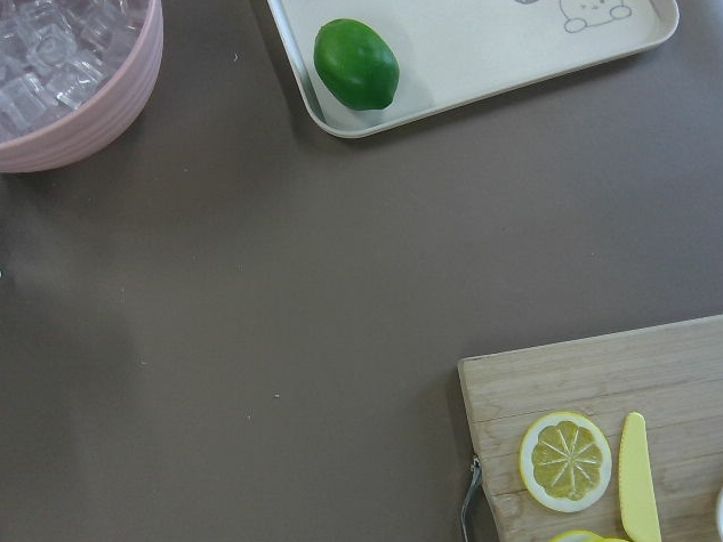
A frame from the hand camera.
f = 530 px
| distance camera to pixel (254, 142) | 38.7 cm |
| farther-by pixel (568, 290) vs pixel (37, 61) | 5.1 cm |
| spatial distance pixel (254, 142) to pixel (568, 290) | 24.8 cm |
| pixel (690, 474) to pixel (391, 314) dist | 21.0 cm |
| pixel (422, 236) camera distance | 37.6 cm |
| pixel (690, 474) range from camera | 32.6 cm |
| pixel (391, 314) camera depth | 36.1 cm |
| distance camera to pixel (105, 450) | 33.3 cm |
